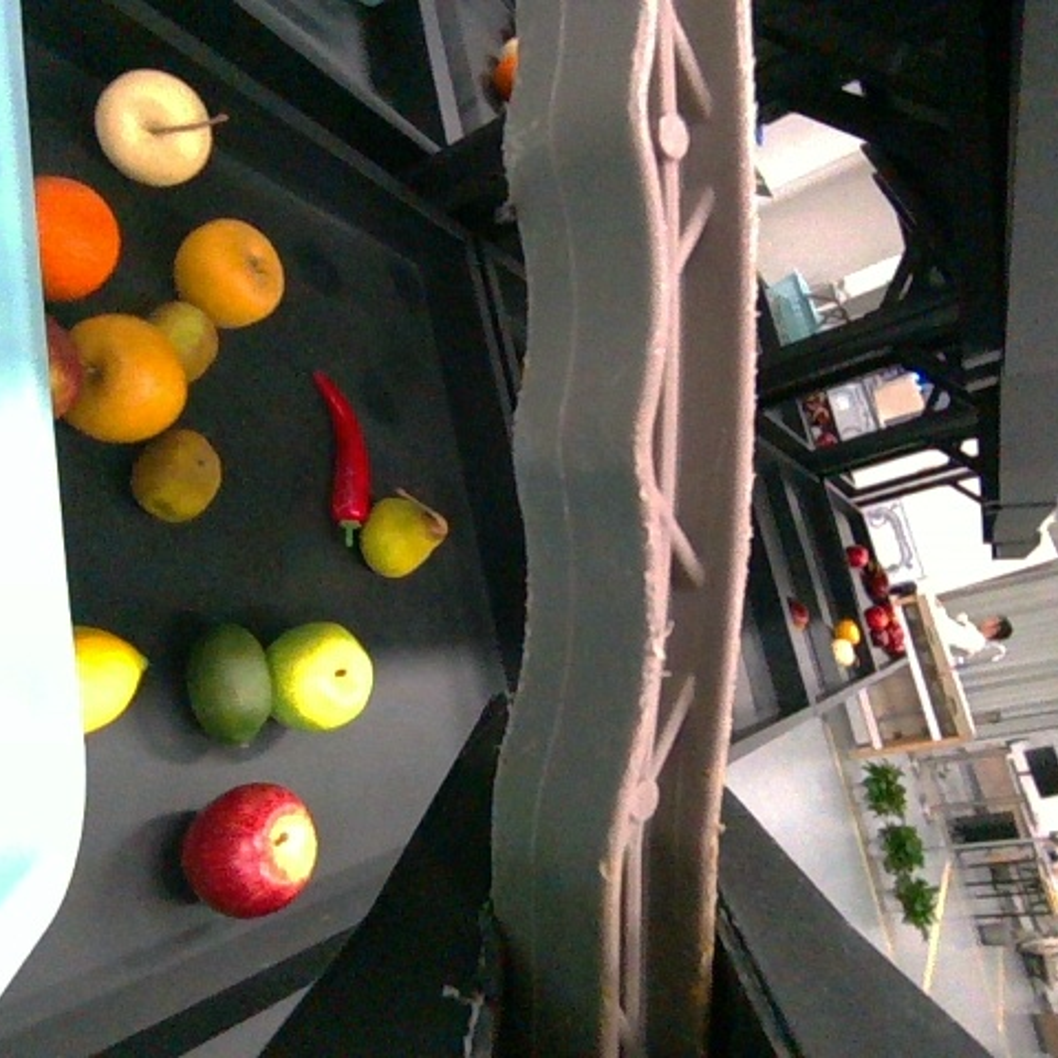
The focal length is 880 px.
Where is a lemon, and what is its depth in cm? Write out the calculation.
Position in the image: (104, 677)
Opposite edges: (107, 630), (117, 718)
Apparent size = sqrt((117 - 107)**2 + (718 - 630)**2) = 89 px
Physical size ~ 4.8 cm
Distance from the camera = focal length * physical size / apparent size = 880 * 4.8 / 89 = 47.5 cm
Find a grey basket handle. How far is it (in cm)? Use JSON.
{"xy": [1, 415], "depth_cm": 21.6}
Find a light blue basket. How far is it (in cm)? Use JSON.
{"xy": [5, 596], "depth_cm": 22.6}
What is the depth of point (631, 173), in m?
0.063
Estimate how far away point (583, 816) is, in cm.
6.2
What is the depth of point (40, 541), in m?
0.224
